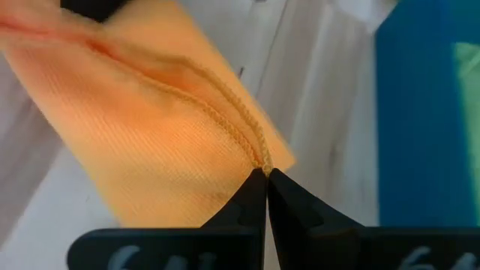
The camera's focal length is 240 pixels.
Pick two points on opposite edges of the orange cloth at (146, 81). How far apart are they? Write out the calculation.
Actual size ≈ 10.7 cm
Endpoints: (65, 140), (205, 39)
Apparent size = √((205 − 65)² + (140 − 39)²) = 173 px
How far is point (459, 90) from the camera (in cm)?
13.3
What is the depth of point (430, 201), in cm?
13.8
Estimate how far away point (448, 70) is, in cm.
14.1
